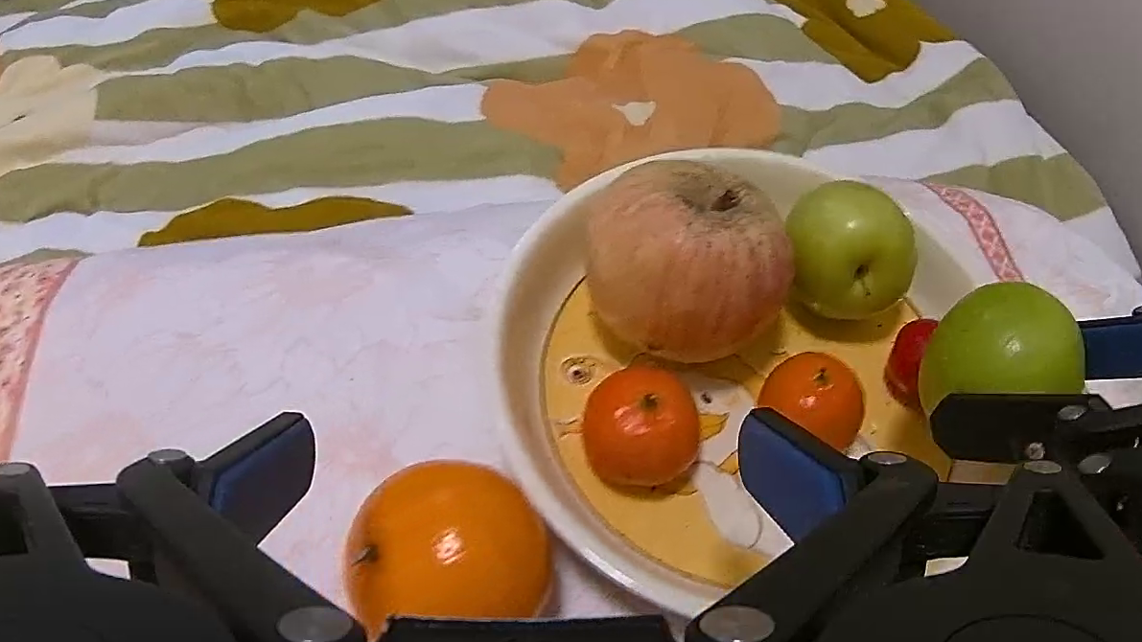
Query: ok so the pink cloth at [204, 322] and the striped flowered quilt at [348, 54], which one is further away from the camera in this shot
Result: The striped flowered quilt.
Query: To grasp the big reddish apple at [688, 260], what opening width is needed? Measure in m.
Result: 0.068 m.
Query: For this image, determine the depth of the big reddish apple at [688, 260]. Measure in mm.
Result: 214 mm.
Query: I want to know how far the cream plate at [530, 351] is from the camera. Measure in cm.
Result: 25.5 cm.
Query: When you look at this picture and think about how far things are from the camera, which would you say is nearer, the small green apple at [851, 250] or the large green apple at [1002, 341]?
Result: The large green apple.
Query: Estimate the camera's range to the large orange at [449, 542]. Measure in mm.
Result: 171 mm.
